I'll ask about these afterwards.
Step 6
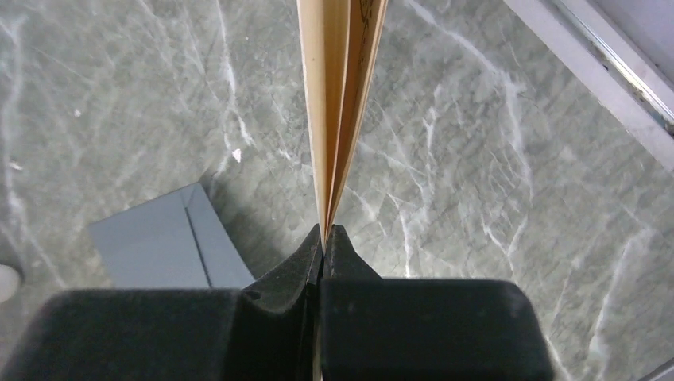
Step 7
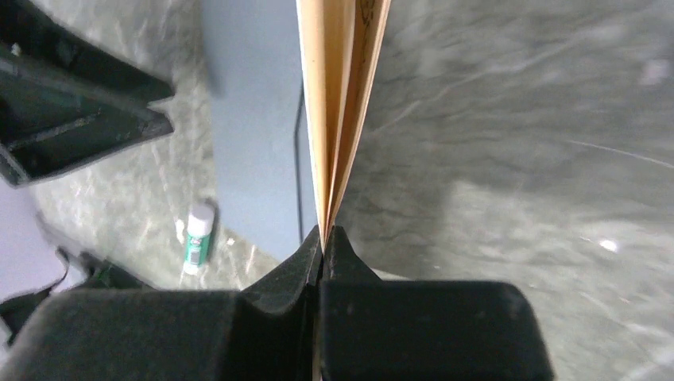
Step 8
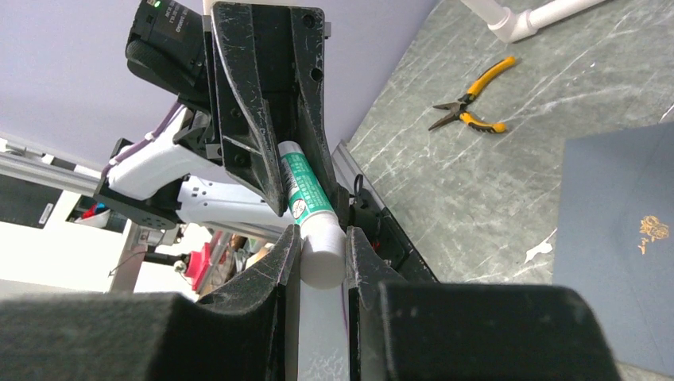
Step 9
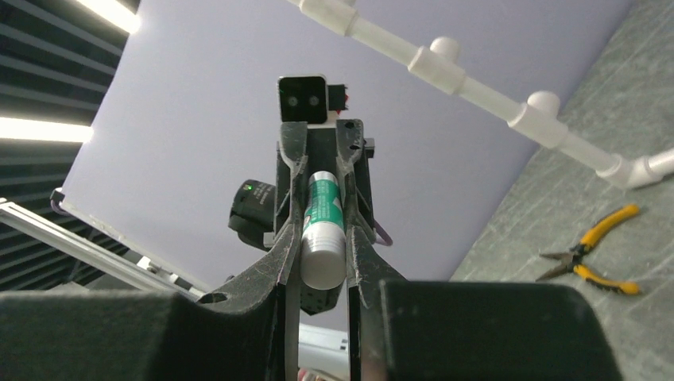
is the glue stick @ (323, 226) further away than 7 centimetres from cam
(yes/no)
yes
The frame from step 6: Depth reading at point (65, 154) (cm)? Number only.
27.5
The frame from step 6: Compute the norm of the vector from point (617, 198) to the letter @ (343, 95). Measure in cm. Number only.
22.1
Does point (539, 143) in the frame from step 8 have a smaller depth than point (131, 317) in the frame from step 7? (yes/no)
no
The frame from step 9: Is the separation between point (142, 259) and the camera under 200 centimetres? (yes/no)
yes
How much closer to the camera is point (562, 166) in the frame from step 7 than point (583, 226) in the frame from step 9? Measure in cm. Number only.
34.8
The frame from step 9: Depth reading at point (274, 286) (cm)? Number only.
8.5
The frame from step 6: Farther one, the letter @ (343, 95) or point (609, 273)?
point (609, 273)
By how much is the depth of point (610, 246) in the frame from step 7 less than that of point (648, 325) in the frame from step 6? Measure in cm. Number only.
9.6
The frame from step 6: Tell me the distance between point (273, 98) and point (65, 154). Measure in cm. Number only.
18.1
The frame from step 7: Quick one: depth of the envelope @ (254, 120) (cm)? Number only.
22.8
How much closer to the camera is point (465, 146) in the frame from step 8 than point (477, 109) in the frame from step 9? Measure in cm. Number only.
19.1
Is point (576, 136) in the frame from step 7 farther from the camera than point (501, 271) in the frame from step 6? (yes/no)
no
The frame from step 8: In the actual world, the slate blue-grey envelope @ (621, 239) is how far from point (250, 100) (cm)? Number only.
35.1
